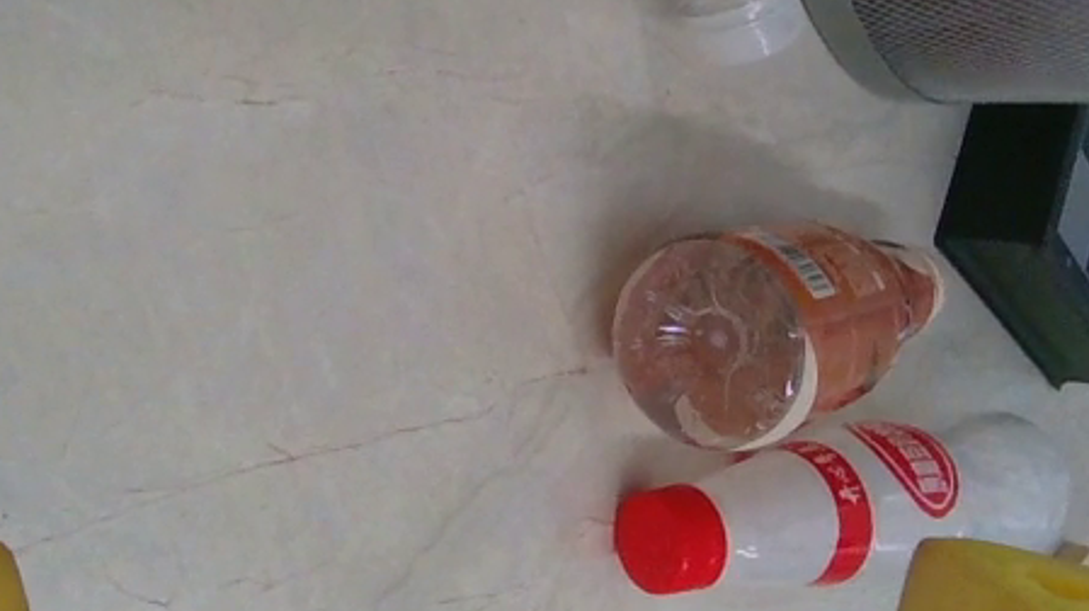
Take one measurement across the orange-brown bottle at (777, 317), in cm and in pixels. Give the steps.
Actual span ~ 5.0 cm
Opposite edges: (763, 229), (795, 426)
Apparent span = sqrt((795 - 763)**2 + (426 - 229)**2) = 200 px
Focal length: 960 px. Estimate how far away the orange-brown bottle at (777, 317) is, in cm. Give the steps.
Distance from the camera = focal length * actual span / apparent span = 960 * 5.0 / 200 = 24.0 cm
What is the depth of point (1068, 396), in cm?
53.0
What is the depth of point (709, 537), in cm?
27.0
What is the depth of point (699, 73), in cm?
30.1
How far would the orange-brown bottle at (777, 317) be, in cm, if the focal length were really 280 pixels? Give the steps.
Distance from the camera = focal length * actual span / apparent span = 280 * 5.0 / 200 = 7.0 cm
